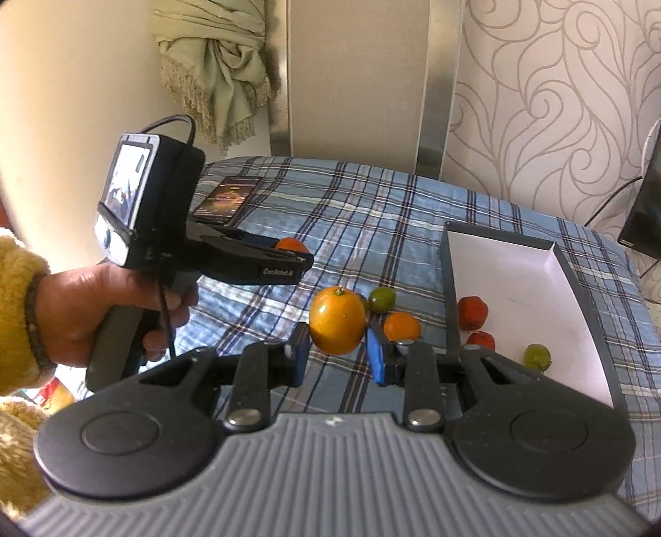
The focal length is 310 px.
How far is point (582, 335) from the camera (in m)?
0.248
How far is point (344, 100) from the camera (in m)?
0.565
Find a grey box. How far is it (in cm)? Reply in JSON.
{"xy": [452, 289], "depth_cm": 27.6}
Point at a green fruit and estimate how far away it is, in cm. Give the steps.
Pixel: (381, 298)
Opposite edges: (379, 314), (384, 286)
Span in pixels = sqrt((384 - 379)^2 + (314 - 286)^2) = 28 px
Actual span: about 2.9 cm
Depth = focal length * actual span / span in pixels = 310 * 2.9 / 28 = 32.1 cm
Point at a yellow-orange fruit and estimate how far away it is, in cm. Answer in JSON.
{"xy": [338, 321], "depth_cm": 13.1}
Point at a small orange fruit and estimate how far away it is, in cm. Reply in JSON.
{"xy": [402, 326], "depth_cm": 26.4}
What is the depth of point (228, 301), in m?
0.313
